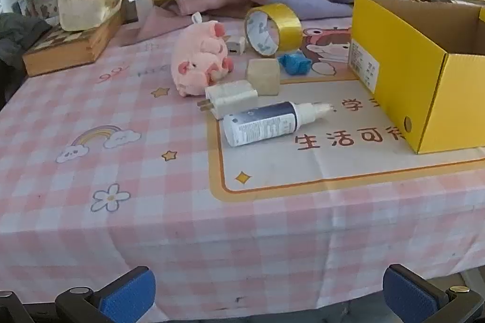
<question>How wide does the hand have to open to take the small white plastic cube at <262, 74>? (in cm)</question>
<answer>It measures about 4.2 centimeters.</answer>
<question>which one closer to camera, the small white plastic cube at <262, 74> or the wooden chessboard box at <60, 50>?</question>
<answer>The small white plastic cube, by the look of it.</answer>
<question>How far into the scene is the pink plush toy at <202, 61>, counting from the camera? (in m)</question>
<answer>0.411 meters.</answer>
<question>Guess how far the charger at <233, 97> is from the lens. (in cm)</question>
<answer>Close to 39.2 centimeters.</answer>
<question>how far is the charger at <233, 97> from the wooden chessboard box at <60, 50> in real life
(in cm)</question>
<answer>It comes to 37.9 centimeters.</answer>
